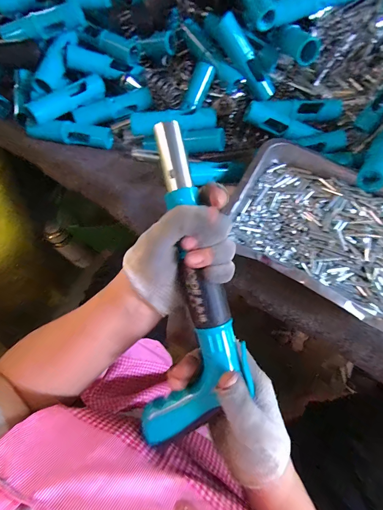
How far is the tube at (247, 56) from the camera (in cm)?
39.5
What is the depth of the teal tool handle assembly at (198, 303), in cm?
24.4
